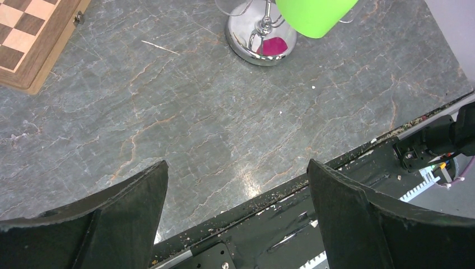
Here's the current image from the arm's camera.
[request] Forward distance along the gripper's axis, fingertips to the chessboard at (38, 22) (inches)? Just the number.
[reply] 11.4
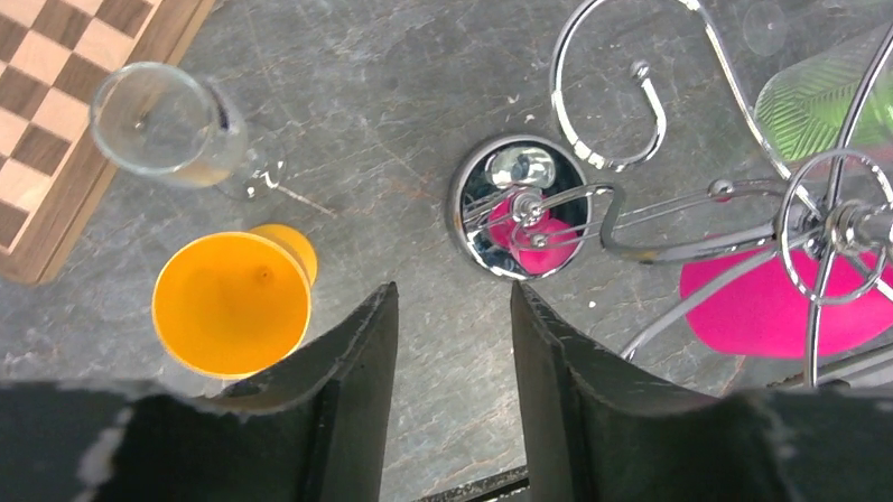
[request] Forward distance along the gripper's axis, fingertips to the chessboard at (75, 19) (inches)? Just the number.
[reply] 10.9
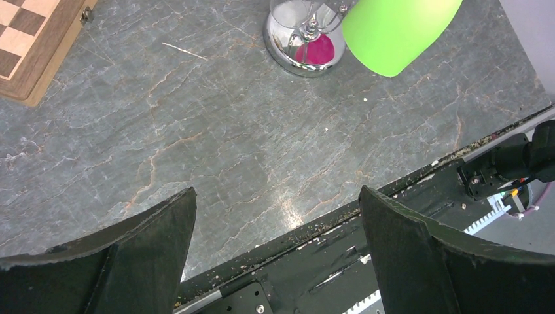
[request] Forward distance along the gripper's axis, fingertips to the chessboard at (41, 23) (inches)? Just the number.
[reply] 11.2
